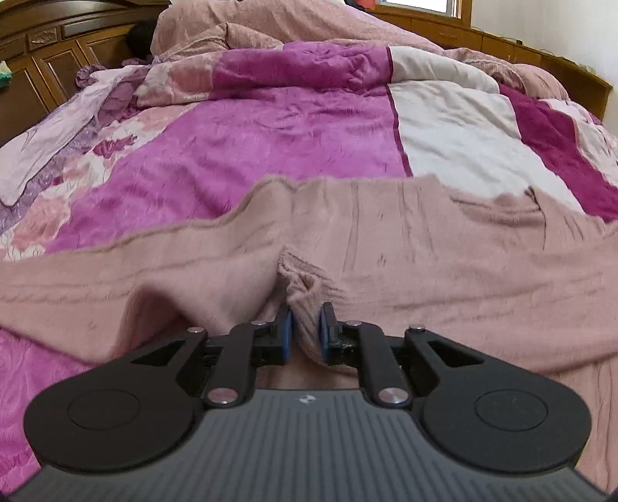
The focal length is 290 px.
(1) Which of pixel column 128, row 158 and pixel column 177, row 375 is at the front, depth-wise?
Solution: pixel column 177, row 375
(2) Which of pixel column 453, row 156 and pixel column 461, row 257 is at the front, depth-wise?
Solution: pixel column 461, row 257
(3) Which of pixel column 159, row 270 and pixel column 99, row 241 is at the front, depth-wise?
Solution: pixel column 159, row 270
(4) depth of pixel column 78, row 274
Report lengths in m.
Solution: about 0.197 meters
(5) Could you tell me how far apart pixel column 453, row 156 and pixel column 177, row 375 really are? Report lengths in m.
Solution: about 0.398 meters
(6) Could you tell me how far apart pixel column 78, row 274 and pixel column 128, row 158 really are? Report lengths in m.
Solution: about 0.243 meters
